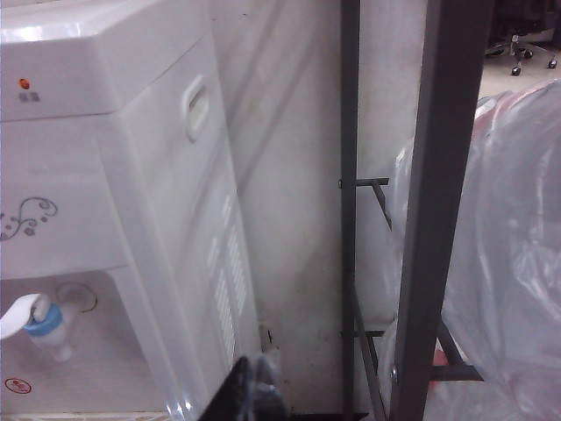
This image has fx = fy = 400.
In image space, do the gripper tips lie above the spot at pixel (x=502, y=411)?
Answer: yes
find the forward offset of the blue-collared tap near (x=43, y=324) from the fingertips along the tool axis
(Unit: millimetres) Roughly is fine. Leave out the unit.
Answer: 132
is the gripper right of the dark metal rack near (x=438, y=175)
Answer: no
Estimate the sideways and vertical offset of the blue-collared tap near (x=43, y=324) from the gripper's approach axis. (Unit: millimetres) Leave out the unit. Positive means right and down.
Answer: [-164, 134]
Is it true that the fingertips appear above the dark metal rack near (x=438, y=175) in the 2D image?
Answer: no
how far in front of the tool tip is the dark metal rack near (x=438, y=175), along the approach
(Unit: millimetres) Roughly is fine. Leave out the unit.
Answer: 134
